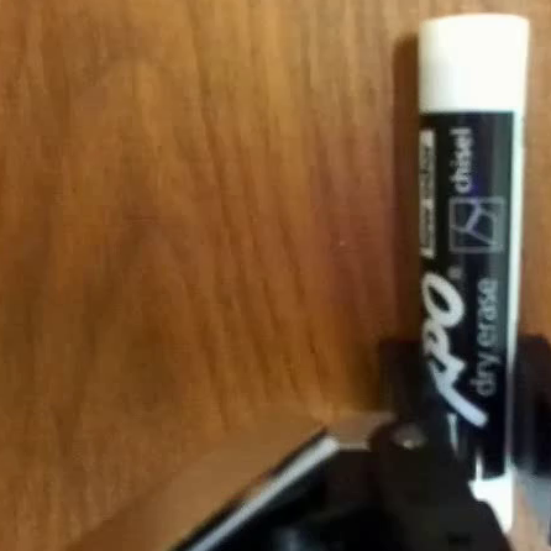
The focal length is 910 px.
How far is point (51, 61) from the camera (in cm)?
16.7
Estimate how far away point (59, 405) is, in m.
0.18
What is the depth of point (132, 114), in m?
0.17
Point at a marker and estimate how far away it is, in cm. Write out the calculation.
Pixel: (471, 45)
Edges: (422, 267), (519, 271)
Span in pixels = √((519 − 422)² + (271 − 267)²) = 97 px
Physical span ≈ 1.7 cm
Distance = focal length × physical span / span in pixels = 910 × 1.7 / 97 = 15.9 cm
